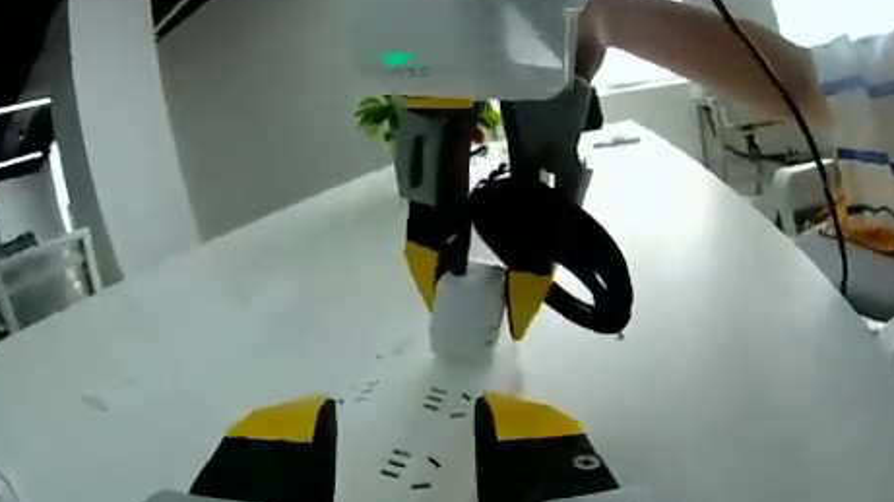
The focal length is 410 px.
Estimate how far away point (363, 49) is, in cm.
11.9
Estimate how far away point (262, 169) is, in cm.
307.6
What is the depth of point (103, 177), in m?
2.155
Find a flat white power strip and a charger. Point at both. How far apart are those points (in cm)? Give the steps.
Flat white power strip: pixel (406, 470), depth ≈ 16.8 cm
Charger: pixel (464, 309), depth ≈ 21.5 cm
Offset in the image plane ≈ 7.8 cm
Depth offset = 21.5 − 16.8 = 4.7 cm
Distance = √(offset in the image plane² + depth offset²) = √(7.8² + 4.7²) = 9.1 cm
